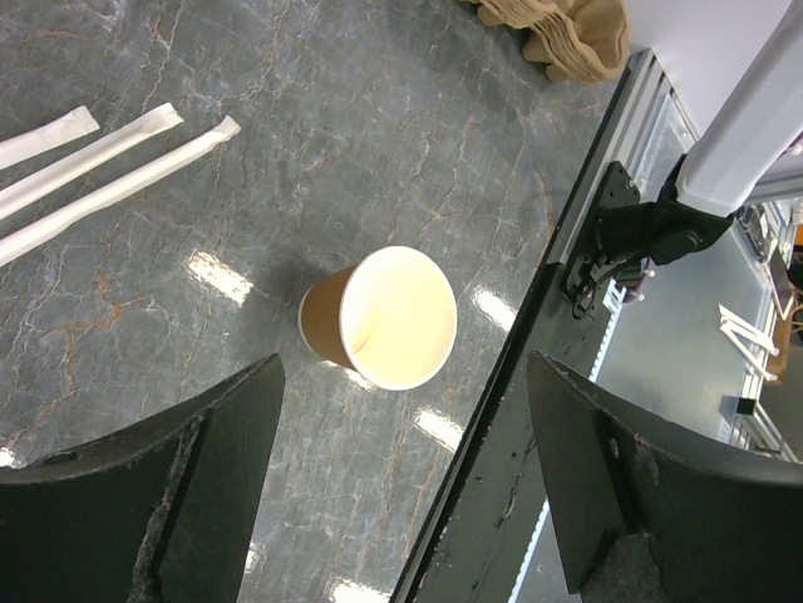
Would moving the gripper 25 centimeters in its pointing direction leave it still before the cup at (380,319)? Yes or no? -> no
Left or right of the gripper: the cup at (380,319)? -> Left for the cup at (380,319).
